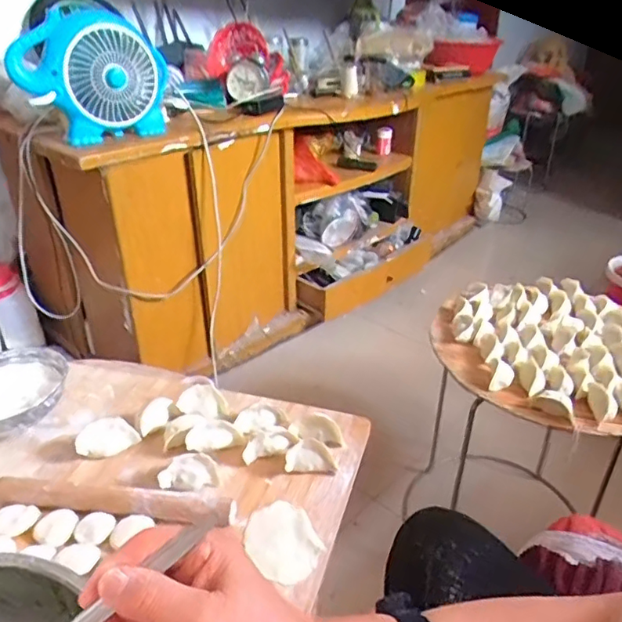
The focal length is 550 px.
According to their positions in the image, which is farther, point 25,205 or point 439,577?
point 25,205

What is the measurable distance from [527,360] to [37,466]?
0.690m

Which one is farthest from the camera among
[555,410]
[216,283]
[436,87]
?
[436,87]

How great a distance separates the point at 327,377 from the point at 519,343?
2.359 feet

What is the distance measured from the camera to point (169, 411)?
0.675 meters

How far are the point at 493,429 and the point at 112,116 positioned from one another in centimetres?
106.7

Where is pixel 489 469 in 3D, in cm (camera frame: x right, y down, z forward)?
(41.8, 37.2, 128.5)

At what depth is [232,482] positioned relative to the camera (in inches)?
23.13

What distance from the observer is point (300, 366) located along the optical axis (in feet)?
5.085

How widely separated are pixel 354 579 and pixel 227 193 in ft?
3.093

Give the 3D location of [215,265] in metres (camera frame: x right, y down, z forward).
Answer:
(-0.244, -0.118, 1.430)

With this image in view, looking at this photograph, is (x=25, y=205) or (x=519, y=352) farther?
(x=25, y=205)

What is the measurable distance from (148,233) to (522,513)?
109.4cm

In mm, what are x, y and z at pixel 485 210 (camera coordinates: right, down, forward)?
(777, -449, 2447)

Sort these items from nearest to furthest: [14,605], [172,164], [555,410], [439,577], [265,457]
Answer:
1. [14,605]
2. [439,577]
3. [265,457]
4. [555,410]
5. [172,164]

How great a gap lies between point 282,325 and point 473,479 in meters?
0.728

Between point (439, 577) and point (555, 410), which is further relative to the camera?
point (555, 410)

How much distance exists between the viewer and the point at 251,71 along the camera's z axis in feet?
4.685

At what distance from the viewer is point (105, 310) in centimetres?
138.7

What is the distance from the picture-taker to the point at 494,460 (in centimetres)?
127.4

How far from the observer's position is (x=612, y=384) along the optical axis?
81.4cm

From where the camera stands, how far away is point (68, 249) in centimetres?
134.8

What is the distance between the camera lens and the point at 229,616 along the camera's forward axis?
11.13 inches
